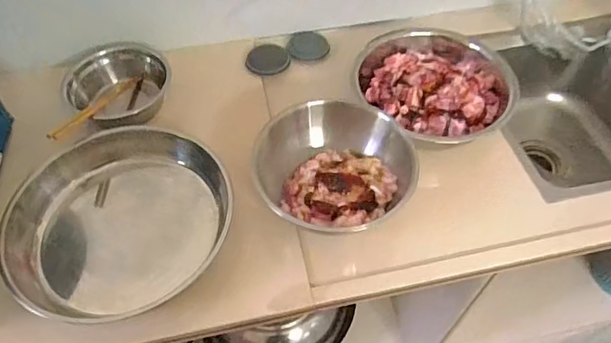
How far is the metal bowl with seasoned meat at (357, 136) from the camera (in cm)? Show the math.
Opposite edges: (252, 166), (419, 167)
Actual size ≈ 23.1 cm
Size in the image = √((419 − 252)² + (167 − 166)²) = 167 px
Focal length ≈ 460 px
Depth = focal length × actual size / size in the image = 460 × 23.1 / 167 = 63.6 cm
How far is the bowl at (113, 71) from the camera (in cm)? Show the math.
Opposite edges: (61, 85), (168, 85)
Actual size ≈ 18.0 cm
Size in the image = 168 − 61 = 107 px
Depth = focal length × actual size / size in the image = 460 × 18.0 / 107 = 77.4 cm
